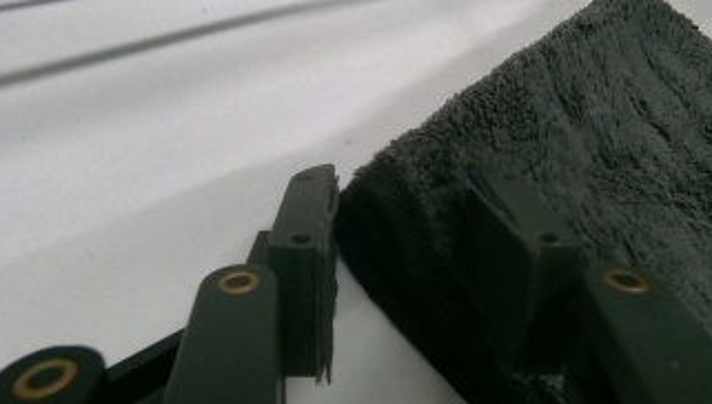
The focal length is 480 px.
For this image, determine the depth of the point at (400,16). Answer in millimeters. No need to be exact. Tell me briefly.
Roughly 151 millimetres.
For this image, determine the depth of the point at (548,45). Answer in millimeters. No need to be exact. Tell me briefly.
Roughly 131 millimetres.
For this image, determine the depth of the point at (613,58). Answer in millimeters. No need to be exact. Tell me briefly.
Roughly 144 millimetres.
